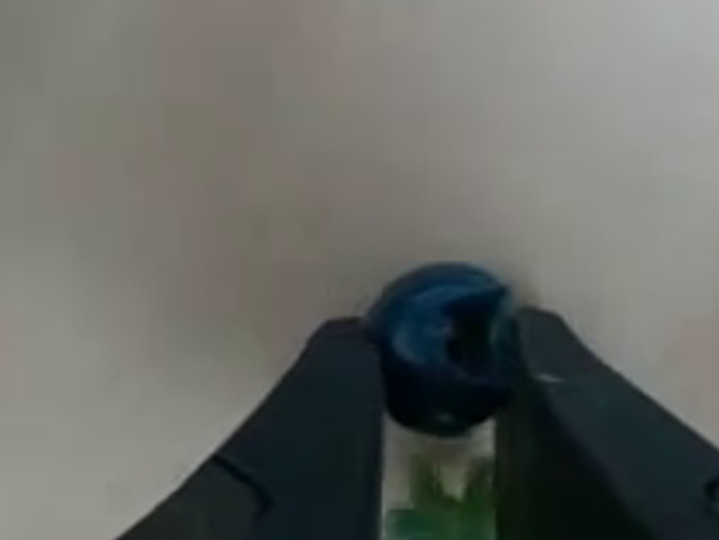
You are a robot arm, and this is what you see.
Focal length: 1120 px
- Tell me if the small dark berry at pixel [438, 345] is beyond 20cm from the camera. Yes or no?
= no
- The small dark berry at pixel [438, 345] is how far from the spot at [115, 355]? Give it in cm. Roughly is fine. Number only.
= 3
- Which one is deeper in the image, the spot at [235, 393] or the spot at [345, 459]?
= spot at [235, 393]
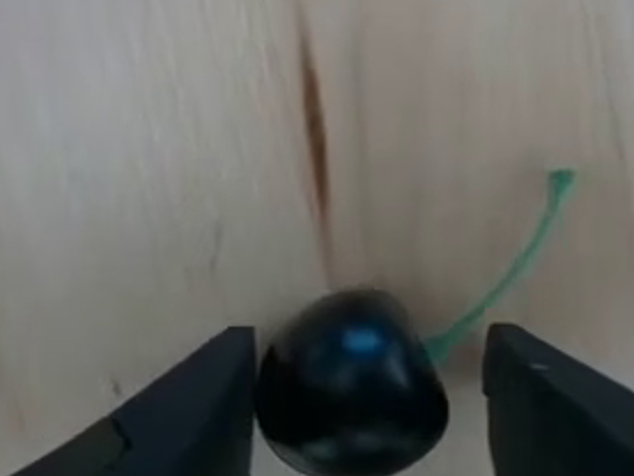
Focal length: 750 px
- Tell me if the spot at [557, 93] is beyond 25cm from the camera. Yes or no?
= no
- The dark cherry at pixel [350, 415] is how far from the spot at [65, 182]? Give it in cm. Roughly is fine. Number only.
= 6
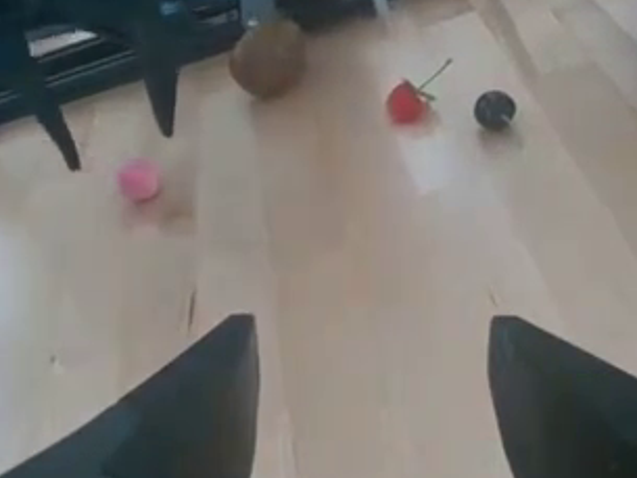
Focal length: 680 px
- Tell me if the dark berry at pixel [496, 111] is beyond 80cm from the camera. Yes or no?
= no
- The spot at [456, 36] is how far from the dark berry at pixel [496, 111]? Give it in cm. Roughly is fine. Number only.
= 12
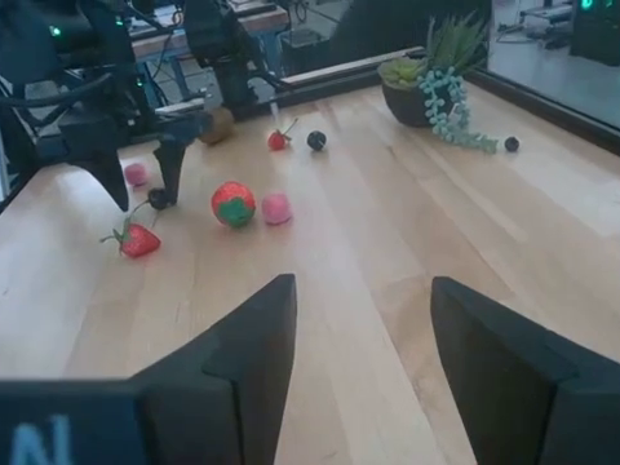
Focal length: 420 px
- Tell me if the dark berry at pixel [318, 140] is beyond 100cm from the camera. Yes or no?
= no
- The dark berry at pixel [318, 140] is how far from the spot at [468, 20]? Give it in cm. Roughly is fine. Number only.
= 23
